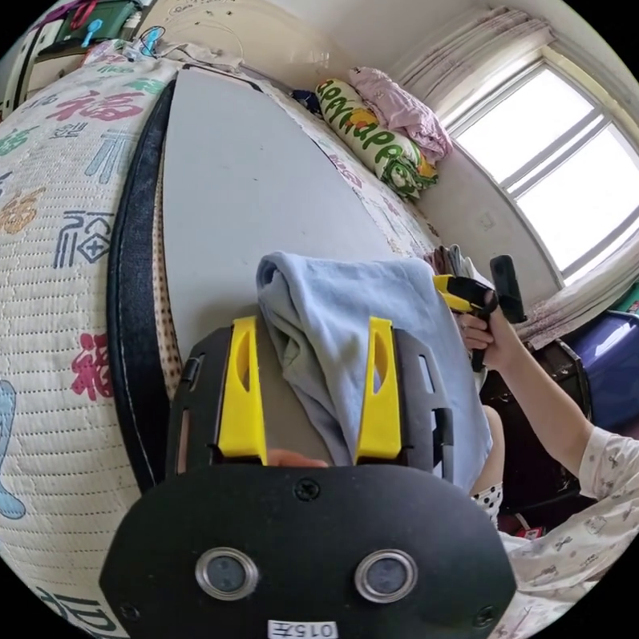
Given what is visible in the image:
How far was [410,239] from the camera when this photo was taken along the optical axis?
2.974 ft

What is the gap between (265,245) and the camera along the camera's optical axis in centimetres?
28.4

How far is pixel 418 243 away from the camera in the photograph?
3.248 feet

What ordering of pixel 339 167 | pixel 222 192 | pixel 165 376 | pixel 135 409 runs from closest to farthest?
pixel 135 409, pixel 165 376, pixel 222 192, pixel 339 167

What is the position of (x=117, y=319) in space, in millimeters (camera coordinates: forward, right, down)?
(146, -173, 1)

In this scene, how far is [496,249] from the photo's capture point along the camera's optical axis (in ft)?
4.425

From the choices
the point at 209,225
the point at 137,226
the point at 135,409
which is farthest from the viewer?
the point at 209,225

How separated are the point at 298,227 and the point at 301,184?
16.8cm

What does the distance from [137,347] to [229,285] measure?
111 mm

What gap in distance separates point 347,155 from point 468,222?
3.579 ft

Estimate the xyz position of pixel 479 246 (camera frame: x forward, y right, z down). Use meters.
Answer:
(1.437, 1.250, -0.554)

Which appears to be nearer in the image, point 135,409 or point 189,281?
point 135,409

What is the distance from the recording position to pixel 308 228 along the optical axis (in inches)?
14.38

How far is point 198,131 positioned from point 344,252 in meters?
0.400

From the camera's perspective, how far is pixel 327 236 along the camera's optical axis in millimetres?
392

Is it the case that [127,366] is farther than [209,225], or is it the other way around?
[209,225]

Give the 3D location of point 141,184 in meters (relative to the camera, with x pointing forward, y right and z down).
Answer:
(0.204, -0.233, -0.177)

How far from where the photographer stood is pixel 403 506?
42 millimetres

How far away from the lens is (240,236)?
264 millimetres

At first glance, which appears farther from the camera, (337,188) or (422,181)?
(422,181)

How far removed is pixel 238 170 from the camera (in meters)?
0.333

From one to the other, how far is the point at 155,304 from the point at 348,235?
0.382 meters

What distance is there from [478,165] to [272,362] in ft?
6.907
